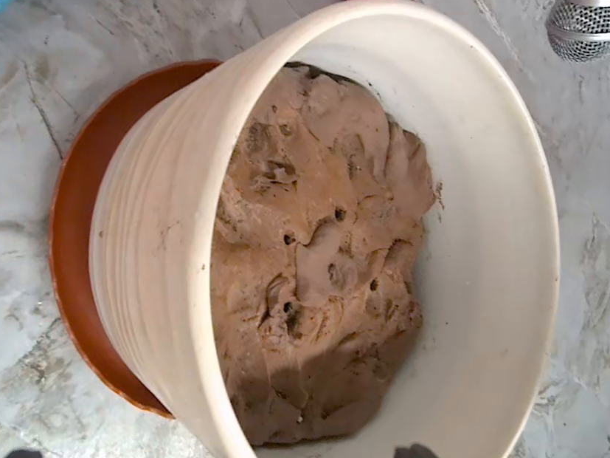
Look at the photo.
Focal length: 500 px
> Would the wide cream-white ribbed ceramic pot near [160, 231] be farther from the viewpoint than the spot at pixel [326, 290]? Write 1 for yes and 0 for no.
0
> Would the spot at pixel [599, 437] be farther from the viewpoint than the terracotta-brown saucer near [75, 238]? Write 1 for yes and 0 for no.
1
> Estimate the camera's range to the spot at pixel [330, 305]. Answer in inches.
10.3 in.
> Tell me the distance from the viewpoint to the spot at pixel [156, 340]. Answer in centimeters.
18.0 cm.
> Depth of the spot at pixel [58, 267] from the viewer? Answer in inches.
10.6 in.
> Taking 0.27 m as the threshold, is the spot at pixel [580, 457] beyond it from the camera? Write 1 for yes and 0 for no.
1
